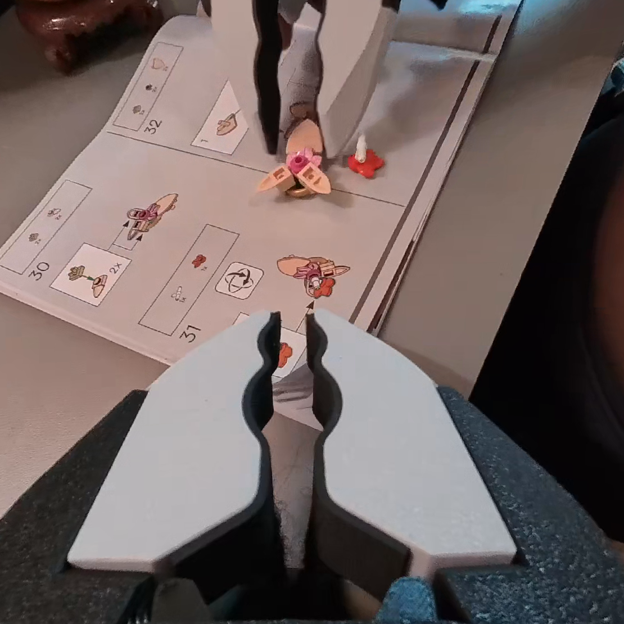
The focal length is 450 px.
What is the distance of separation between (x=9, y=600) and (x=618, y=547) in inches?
8.86

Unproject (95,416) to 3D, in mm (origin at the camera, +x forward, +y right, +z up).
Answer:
(165, -82, -40)

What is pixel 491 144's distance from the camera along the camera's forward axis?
0.669ft

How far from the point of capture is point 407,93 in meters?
0.226

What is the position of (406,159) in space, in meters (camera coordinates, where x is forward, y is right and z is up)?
(0.206, 0.040, 0.065)

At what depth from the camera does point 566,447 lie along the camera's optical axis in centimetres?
23.1

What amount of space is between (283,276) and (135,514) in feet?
0.414

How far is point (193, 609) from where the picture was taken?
2.13 inches

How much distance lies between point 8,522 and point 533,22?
28.8cm

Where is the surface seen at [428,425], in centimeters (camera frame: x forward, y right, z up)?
(8.5, 2.2, -2.2)

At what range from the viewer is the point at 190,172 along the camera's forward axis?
0.724 feet

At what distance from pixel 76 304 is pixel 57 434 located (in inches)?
2.25

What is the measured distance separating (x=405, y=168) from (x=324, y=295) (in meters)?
0.071

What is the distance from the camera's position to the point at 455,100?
0.219 meters

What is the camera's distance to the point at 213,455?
7.7cm

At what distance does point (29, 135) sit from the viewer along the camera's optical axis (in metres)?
0.252

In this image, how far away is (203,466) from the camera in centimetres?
7.5
